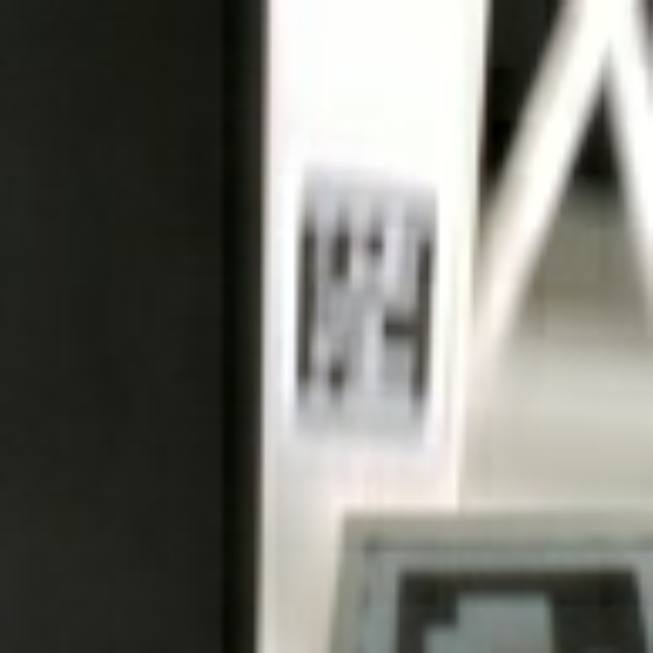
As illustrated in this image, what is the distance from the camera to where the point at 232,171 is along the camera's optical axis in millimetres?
256

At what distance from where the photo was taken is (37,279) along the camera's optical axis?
0.262 meters

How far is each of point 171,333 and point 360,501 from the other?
10.6cm

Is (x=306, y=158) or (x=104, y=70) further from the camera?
(x=104, y=70)

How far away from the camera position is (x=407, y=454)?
0.166 metres

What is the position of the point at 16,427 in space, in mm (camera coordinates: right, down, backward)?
(-75, 14, -270)

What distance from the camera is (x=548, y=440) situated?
174 mm

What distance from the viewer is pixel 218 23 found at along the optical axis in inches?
9.83

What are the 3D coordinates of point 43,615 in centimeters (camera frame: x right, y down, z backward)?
(-7.1, 4.2, -28.0)

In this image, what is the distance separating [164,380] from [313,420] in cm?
10.7

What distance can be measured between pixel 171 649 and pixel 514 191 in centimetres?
15.1

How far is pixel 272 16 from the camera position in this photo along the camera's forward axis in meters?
0.154

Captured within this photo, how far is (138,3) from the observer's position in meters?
0.249

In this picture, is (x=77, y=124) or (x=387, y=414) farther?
(x=77, y=124)

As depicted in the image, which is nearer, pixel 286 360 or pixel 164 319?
pixel 286 360

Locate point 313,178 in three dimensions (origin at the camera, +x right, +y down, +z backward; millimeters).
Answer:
(-2, -12, -158)

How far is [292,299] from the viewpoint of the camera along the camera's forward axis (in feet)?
0.531

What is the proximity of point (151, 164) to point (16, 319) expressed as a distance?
39mm

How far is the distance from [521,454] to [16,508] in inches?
5.82

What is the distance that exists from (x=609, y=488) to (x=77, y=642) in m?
0.156

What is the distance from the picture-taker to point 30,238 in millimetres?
261
